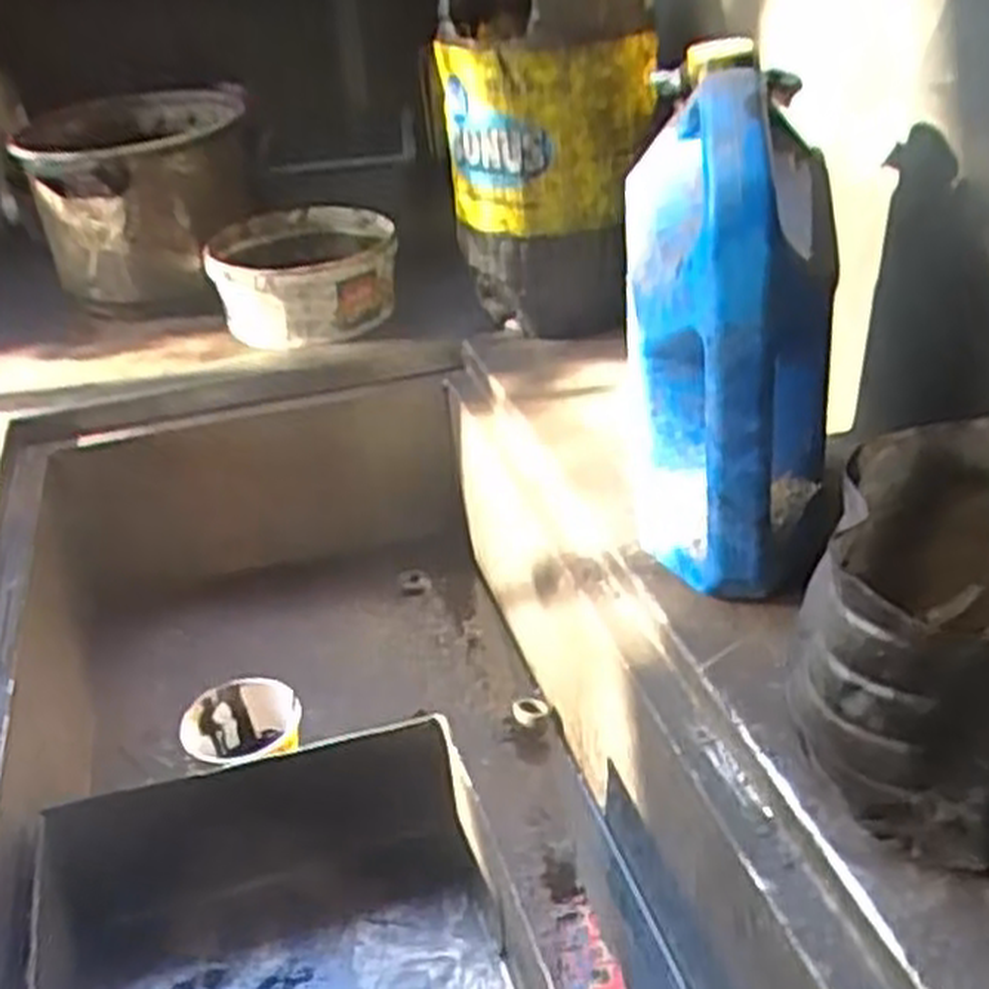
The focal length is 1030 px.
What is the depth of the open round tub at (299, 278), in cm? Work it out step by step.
Edge pixels: (203, 270), (395, 270)
Real size ≈ 20.3 cm
Apparent size = 395 - 203 = 192 px
Distance from the camera = focal length · real size / apparent size = 1030 · 20.3 / 192 = 108.9 cm
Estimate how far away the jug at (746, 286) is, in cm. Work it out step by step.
Edge pixels: (732, 36), (732, 597)
Real size ≈ 34.3 cm
Apparent size = 597 - 36 = 561 px
Distance from the camera = focal length · real size / apparent size = 1030 · 34.3 / 561 = 63.0 cm
